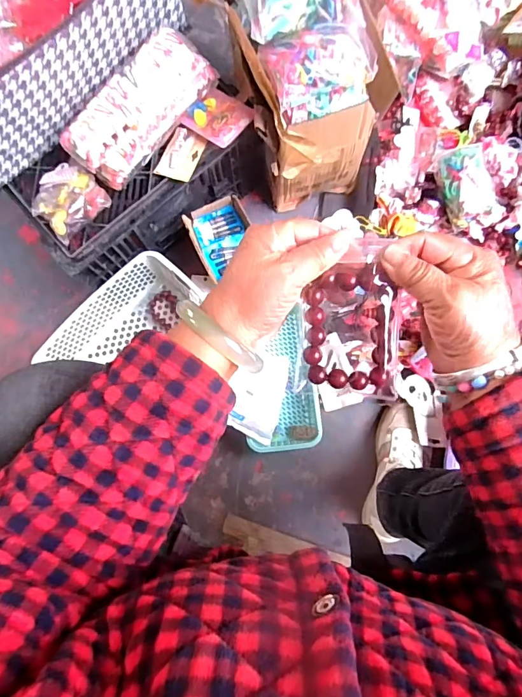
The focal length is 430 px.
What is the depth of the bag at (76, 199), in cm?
62.4
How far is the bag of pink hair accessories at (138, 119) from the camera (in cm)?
61.8
